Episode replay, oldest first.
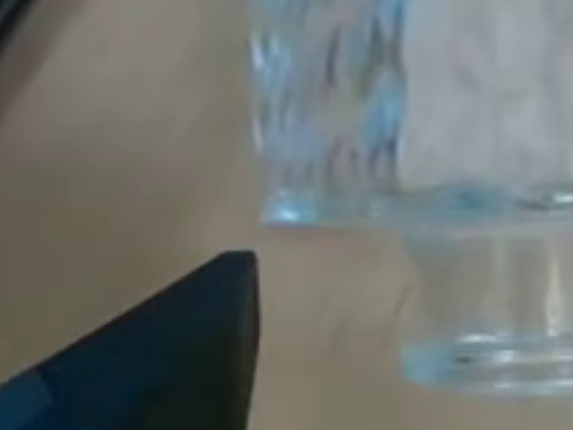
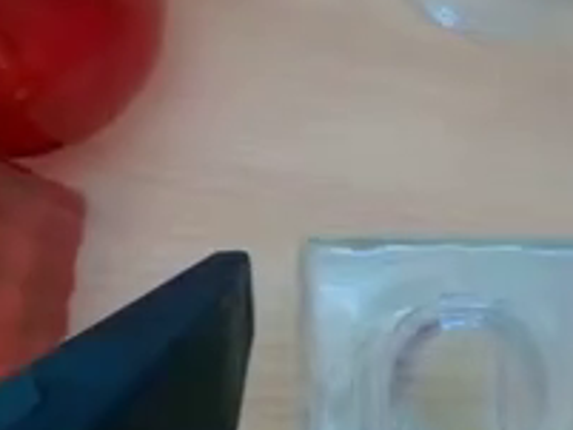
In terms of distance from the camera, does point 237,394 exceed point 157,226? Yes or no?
No.
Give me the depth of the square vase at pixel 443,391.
220 mm.
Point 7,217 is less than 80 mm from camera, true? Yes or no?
No.
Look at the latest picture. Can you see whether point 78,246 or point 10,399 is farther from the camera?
Point 78,246.
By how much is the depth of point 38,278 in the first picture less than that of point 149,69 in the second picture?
99 mm.
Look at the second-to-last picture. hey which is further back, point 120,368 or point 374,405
Point 374,405.
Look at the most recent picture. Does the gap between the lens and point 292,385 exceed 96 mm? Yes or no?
Yes.
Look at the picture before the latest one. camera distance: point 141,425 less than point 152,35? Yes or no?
Yes.
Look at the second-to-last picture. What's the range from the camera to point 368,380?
126 mm.
